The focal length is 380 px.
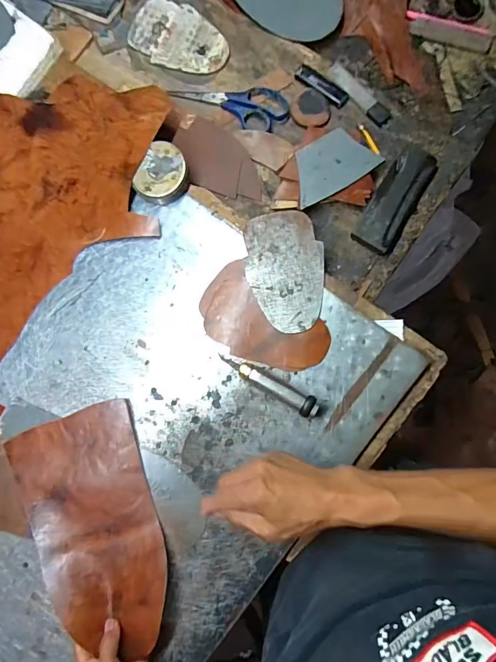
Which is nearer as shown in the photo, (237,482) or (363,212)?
(237,482)

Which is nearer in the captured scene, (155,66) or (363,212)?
(363,212)

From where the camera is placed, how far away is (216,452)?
1.585 ft

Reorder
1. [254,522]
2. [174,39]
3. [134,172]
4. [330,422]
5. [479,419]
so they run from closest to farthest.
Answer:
1. [254,522]
2. [330,422]
3. [134,172]
4. [174,39]
5. [479,419]

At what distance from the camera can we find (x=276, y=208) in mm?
542

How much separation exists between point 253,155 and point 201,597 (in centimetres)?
58.5

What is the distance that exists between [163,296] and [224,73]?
0.34 metres

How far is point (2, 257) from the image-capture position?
53.5cm

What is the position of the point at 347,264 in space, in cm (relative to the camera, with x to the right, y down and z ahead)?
(13.5, -9.0, 52.6)

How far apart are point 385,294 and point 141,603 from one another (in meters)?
1.20

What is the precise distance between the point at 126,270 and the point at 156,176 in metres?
0.13

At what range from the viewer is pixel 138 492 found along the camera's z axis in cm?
48.2

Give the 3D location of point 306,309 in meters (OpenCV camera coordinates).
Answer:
(0.074, -0.026, 0.487)

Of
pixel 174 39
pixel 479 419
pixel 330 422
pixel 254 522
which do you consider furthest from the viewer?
pixel 479 419

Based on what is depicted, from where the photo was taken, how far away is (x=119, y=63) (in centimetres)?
59.4

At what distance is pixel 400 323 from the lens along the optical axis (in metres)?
0.47

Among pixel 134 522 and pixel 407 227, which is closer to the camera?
pixel 134 522

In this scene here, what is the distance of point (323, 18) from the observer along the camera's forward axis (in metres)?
0.58

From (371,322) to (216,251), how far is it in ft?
0.72

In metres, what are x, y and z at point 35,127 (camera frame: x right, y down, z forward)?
(-0.296, -0.284, 0.547)

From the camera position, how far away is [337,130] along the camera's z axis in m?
0.53

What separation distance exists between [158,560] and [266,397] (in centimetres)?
23.6

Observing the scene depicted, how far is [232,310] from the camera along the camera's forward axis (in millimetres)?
500
